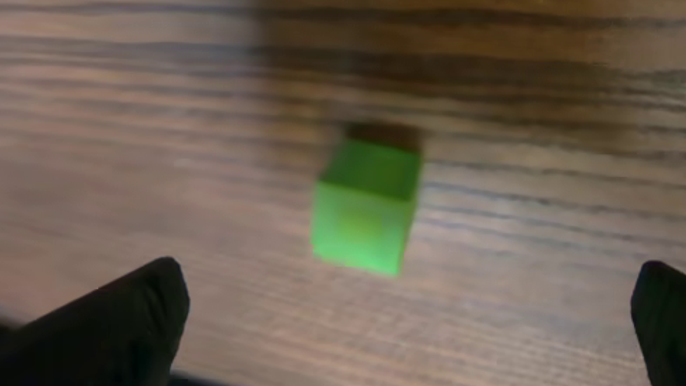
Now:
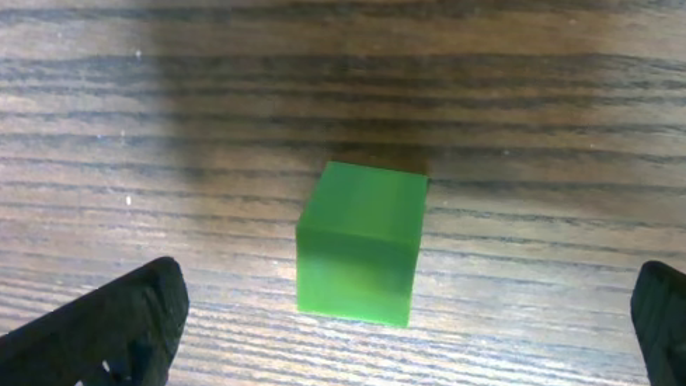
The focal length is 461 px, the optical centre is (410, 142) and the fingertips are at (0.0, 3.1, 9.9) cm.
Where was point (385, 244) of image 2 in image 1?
[383, 205]
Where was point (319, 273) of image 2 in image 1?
[330, 228]
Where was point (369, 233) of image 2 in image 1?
[372, 199]
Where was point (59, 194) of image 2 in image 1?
[127, 153]
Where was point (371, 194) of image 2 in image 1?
[374, 167]
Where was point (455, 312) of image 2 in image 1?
[444, 276]
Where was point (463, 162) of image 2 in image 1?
[454, 145]
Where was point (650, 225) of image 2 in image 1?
[611, 210]
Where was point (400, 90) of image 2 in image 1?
[405, 82]
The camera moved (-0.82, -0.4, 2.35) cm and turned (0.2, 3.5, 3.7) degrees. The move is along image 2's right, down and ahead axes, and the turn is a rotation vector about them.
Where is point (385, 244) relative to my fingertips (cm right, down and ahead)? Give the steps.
Match in image 1: (383, 205)
Lens distortion: small
With the camera's turn undone = (383, 205) rotated by (-0.2, -3.5, -3.7) degrees = (359, 210)
Parallax in y = 210 - 244 = -34 px
Pixels from centre = 210 - 142 = 68 px
Depth = (focal length * move down - pixels from centre * move ahead) / parallax = (461 * (-0.4) - 68 * 2.35) / (-34) = (-184.4 - 159.8) / (-34) = -344.2 / (-34) = 10.1 cm
Right of the camera = (x - centre x) * depth / focal length = (385 - 410) * 10.1 / 461 = -0.5 cm
Down from the camera = (y - centre y) * depth / focal length = (244 - 142) * 10.1 / 461 = 2.2 cm
From the fingertips = (right, down, depth) - fingertips = (-0.5, 2.2, 10.1) - (0.0, 3.1, 9.9) = (-0.5, -0.9, 0.2) cm
Between the fingers? maybe
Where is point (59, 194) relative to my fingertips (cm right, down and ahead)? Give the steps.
Match in image 1: (127, 153)
Lens distortion: small
With the camera's turn undone = (127, 153) rotated by (-0.2, -3.5, -3.7) degrees = (88, 175)
Parallax in x = 88 - 59 = 29 px
Pixels from centre = 88 - 410 = -322 px
Depth = (focal length * move right - pixels from centre * move ahead) / parallax = (461 * (-0.82) - (-322) * 2.35) / 29 = (-378.02 - (-756.7)) / 29 = 378.68 / 29 = 13.1 cm
Right of the camera = (x - centre x) * depth / focal length = (59 - 410) * 13.1 / 461 = -10.0 cm
Down from the camera = (y - centre y) * depth / focal length = (194 - 142) * 13.1 / 461 = 1.5 cm
From the fingertips = (right, down, depth) - fingertips = (-10.0, 1.5, 13.1) - (0.0, 3.1, 9.9) = (-10.0, -1.6, 3.2) cm
Between the fingers? no
